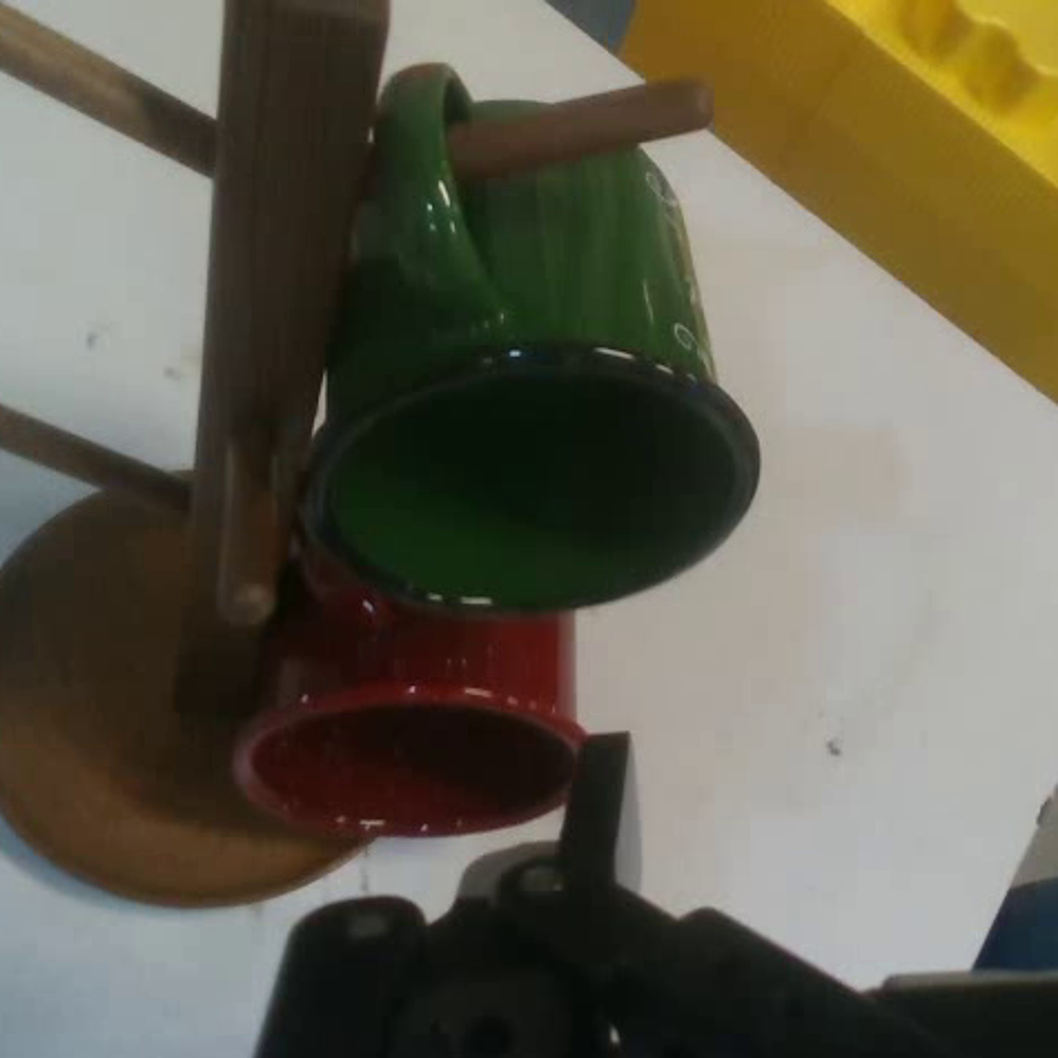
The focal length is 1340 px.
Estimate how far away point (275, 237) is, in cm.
23.2
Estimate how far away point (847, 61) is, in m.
0.895
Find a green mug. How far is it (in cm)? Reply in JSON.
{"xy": [533, 446], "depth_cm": 31.0}
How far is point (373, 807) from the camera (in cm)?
40.6
